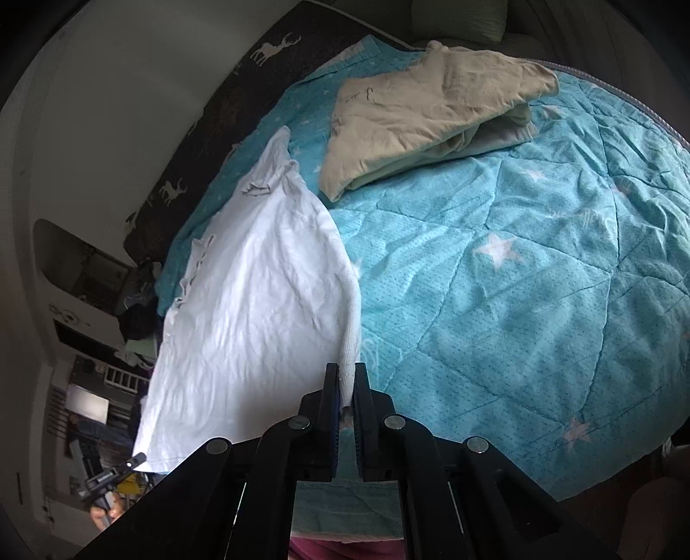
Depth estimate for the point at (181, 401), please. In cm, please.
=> 24.5 cm from the camera.
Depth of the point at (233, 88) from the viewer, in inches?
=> Roughly 34.4 in.
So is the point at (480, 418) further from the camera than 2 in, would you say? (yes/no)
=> Yes.
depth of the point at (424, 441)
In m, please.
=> Estimated at 0.067 m.
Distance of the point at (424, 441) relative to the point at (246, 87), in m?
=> It comes to 1.389 m.
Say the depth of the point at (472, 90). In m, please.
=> I'd estimate 0.146 m.
